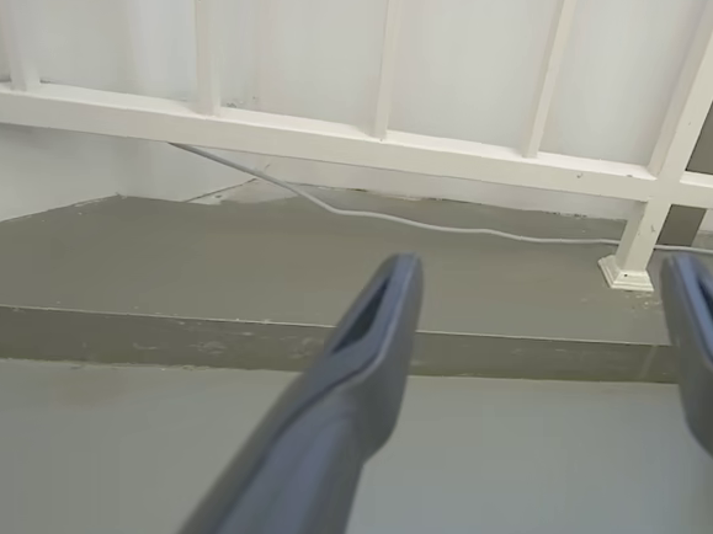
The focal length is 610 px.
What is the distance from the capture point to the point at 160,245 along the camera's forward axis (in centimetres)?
83.9

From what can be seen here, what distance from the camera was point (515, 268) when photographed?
85.6 centimetres

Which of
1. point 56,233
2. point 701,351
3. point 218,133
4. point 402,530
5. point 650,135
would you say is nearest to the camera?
point 701,351

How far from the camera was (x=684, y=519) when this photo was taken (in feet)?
2.030

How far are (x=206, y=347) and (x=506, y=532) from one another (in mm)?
392

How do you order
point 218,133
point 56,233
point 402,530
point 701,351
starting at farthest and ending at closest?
point 56,233 → point 218,133 → point 402,530 → point 701,351

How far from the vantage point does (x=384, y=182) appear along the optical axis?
3.395 ft

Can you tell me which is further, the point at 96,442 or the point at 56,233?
the point at 56,233

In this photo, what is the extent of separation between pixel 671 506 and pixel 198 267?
630 mm

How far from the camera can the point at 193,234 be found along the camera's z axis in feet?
2.846

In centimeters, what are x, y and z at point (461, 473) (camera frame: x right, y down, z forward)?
(11.4, 22.7, 66.6)

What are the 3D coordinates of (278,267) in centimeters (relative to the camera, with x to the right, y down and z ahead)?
(-9.4, 0.0, 82.3)

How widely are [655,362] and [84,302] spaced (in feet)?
2.262

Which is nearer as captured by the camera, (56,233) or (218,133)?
(218,133)

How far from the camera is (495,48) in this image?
0.902m

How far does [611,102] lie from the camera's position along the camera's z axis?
36.83 inches

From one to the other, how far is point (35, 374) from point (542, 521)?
1.871 feet

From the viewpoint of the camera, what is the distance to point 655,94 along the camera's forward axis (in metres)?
0.921

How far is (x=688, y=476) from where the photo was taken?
0.662 m

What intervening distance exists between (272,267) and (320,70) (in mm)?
325

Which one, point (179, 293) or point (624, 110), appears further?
point (624, 110)

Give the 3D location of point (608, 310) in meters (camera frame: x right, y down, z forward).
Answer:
(0.347, 0.063, 0.793)

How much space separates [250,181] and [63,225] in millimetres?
247
